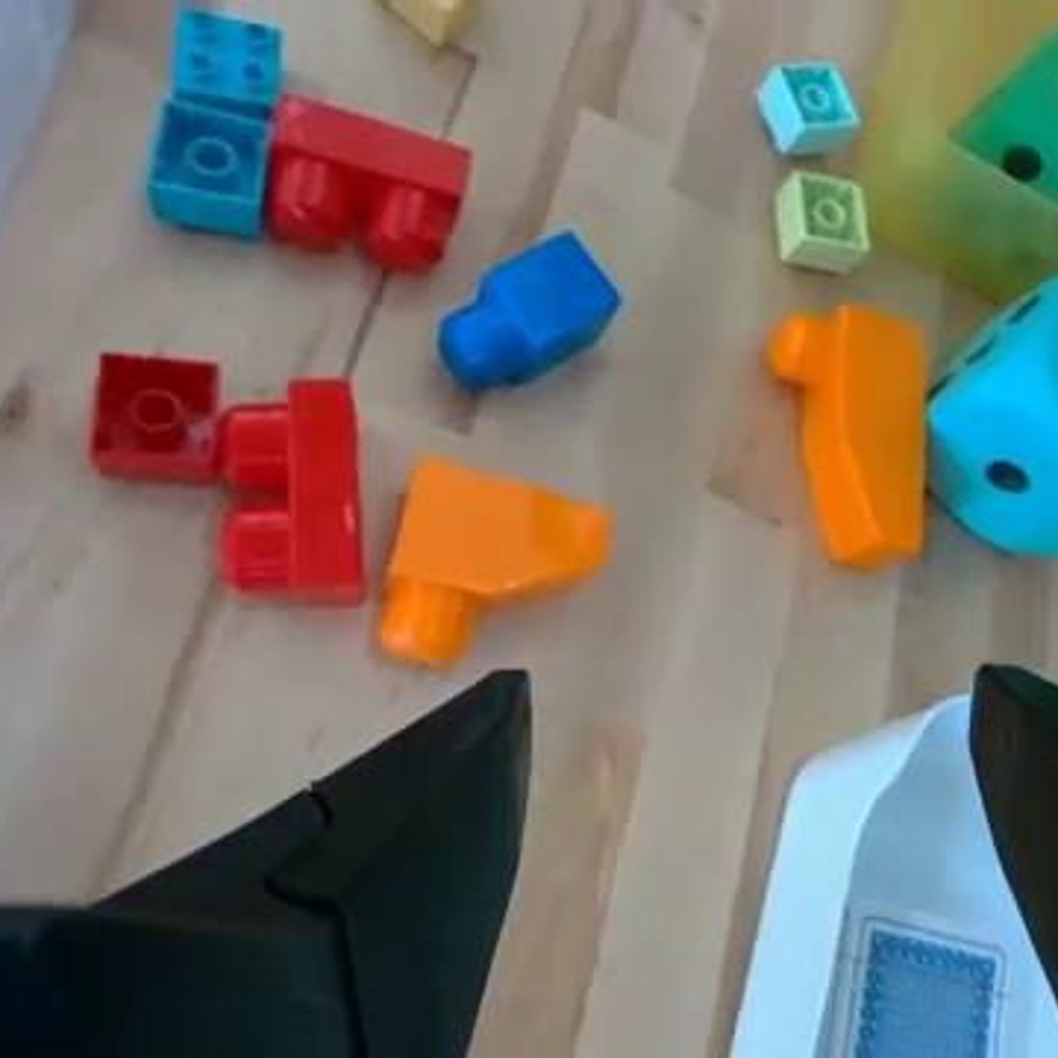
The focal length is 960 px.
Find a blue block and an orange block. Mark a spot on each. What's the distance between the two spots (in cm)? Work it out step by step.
Blue block: pixel (530, 310), depth ≈ 31.6 cm
Orange block: pixel (483, 551), depth ≈ 28.7 cm
Gap across the image ≈ 8.0 cm
Depth gap = 31.6 − 28.7 = 2.9 cm
Straight-line distance = √(gap across the image² + depth gap²) = √(8.0² + 2.9²) = 8.5 cm
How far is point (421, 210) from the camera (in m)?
0.32
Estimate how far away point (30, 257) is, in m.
0.29
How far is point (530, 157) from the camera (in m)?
0.37
